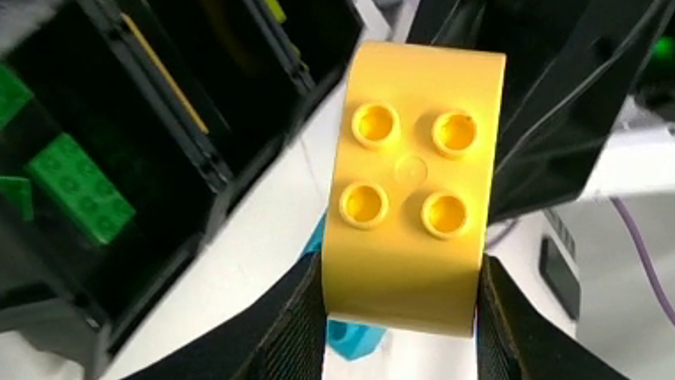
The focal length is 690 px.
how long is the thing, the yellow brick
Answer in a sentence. Based on the photo, the length of the yellow brick is estimated at 2.2in.
